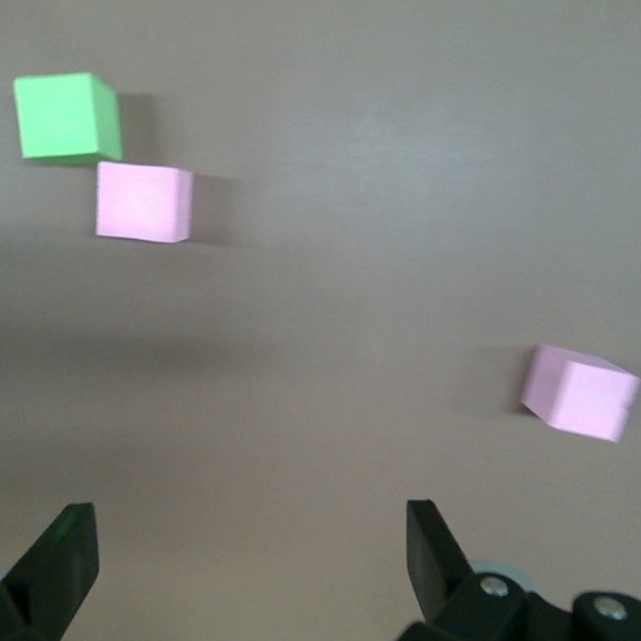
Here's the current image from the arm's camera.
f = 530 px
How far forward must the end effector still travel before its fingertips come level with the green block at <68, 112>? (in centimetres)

27.2 centimeters.

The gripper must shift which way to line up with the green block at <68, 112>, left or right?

Left.

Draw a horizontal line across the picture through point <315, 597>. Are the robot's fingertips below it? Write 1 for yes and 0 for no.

0.

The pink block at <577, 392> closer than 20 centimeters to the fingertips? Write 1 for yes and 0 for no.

0

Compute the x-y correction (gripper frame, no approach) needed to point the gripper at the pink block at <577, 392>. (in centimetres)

26.2 centimeters right / 3.9 centimeters down.

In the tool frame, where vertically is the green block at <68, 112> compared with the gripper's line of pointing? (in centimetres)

18.9 centimeters up.

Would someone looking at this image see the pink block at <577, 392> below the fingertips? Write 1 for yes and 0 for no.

0.

